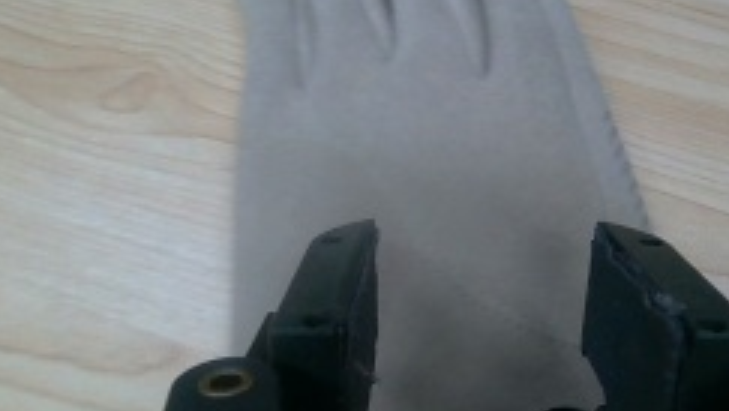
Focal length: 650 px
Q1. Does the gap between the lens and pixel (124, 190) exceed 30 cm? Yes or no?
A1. no

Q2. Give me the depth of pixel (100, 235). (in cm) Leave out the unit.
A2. 15

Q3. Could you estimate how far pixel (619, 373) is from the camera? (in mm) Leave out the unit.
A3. 82

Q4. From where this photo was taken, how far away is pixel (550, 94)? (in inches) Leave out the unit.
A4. 6

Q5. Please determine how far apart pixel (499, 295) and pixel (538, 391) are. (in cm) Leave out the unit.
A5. 2

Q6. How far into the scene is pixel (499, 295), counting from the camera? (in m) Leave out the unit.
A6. 0.11

